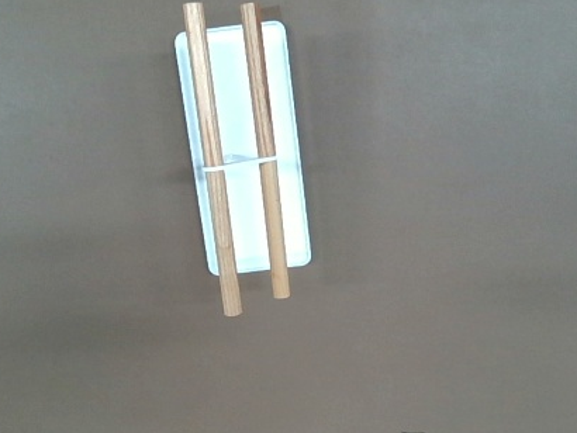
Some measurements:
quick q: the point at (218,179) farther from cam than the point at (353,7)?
No.
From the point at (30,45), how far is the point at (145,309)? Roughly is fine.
That's roughly 28 centimeters.
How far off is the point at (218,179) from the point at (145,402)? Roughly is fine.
Looks like 31 centimeters.
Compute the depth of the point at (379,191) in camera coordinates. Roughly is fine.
Approximately 55 centimeters.
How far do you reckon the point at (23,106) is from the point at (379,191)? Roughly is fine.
The distance is about 36 centimeters.
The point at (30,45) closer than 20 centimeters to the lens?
No.
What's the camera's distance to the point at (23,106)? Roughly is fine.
About 53 centimeters.
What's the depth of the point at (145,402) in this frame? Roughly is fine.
It's about 58 centimeters away.
